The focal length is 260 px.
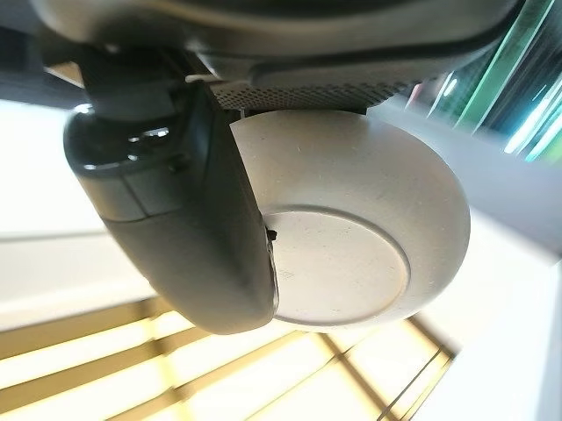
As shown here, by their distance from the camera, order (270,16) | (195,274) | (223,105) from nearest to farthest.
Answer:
(270,16), (195,274), (223,105)

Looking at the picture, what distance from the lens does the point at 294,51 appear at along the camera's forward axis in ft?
0.162

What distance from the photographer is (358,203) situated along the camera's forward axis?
10.4 centimetres

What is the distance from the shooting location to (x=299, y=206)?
0.106 meters

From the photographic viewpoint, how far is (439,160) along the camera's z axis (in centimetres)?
10.7

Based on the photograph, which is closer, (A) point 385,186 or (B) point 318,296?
(A) point 385,186

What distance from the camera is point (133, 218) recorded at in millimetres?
53

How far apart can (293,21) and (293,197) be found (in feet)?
0.223

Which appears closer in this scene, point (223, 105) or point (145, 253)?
point (145, 253)

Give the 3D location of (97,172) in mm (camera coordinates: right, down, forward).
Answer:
(-32, -8, 47)

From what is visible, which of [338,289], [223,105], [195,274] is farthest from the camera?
[338,289]

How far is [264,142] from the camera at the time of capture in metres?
0.108

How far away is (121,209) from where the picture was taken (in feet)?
0.171

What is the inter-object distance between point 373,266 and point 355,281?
0.045 feet

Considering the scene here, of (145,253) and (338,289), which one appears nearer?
(145,253)

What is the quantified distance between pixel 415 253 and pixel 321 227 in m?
0.042

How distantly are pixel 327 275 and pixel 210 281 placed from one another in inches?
2.98

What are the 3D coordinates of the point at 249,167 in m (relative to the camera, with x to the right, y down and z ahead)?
(-0.013, -0.022, 0.112)

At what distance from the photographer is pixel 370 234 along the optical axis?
108 millimetres

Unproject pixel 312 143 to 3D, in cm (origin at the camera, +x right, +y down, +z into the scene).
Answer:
(1.3, -3.1, 10.7)

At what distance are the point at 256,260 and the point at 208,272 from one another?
13mm

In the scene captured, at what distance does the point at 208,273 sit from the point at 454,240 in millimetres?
105

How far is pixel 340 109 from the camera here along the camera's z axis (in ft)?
0.338
